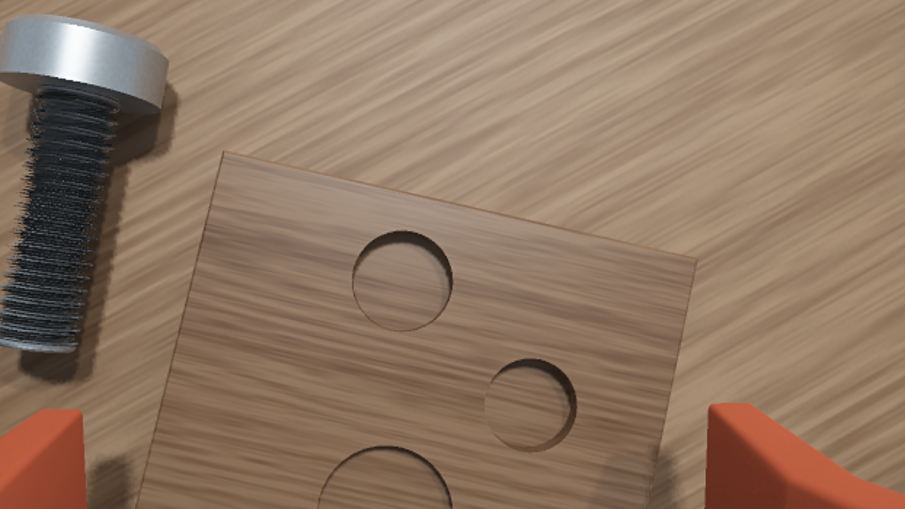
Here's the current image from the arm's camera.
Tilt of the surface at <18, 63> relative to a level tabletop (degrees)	26
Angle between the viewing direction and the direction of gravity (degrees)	4
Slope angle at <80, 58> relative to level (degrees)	17
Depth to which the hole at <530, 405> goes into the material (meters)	0.006
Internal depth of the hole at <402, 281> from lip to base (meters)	0.006
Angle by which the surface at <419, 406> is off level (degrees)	0
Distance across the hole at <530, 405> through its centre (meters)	0.019
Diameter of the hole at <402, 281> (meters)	0.020
